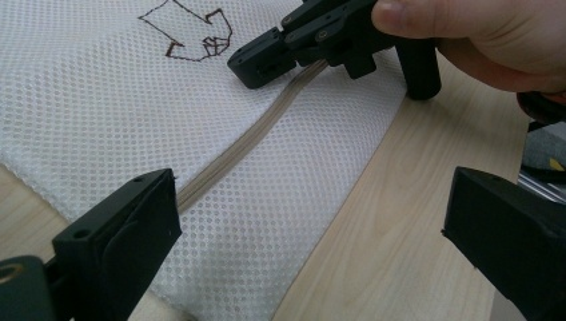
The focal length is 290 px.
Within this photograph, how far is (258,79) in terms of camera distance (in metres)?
0.192

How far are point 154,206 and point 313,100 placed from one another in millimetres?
151

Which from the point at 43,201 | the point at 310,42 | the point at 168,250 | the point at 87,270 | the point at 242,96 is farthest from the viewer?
the point at 242,96

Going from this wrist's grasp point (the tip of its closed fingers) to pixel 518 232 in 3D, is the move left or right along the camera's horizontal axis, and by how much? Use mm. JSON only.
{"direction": "right", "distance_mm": 47}

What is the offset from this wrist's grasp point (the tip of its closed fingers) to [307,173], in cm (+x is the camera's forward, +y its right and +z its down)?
(6.5, 0.5, 0.0)

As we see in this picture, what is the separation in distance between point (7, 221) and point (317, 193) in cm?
15.4

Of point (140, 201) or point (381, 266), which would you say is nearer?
point (140, 201)

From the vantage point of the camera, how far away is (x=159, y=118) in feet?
0.577

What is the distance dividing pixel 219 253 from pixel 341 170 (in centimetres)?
8.9

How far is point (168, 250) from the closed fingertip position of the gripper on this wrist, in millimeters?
55

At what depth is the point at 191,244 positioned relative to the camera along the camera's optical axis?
0.475 ft

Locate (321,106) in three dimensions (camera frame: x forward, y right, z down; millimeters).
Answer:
(208, 27, -39)

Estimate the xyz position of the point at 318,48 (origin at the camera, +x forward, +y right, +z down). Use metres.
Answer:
(0.171, 0.021, -0.066)

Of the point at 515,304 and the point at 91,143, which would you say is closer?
the point at 515,304

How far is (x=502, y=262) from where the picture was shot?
0.075 m

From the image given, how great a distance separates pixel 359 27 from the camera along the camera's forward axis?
16.0 cm

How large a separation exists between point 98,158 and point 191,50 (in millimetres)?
100

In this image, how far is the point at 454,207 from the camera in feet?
0.302

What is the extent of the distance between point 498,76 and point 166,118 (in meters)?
0.213

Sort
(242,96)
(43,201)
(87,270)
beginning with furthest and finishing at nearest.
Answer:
1. (242,96)
2. (43,201)
3. (87,270)

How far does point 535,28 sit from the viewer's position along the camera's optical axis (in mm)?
139

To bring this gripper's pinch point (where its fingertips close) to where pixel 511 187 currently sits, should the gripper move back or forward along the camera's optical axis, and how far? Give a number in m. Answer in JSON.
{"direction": "back", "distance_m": 0.035}

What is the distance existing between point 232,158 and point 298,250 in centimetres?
6.5

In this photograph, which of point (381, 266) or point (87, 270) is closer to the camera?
point (87, 270)

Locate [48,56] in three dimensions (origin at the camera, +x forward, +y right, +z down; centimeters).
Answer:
(18.2, -14.9, -6.6)

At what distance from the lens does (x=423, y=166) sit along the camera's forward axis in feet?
0.655

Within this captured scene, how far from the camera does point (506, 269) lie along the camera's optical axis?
74mm
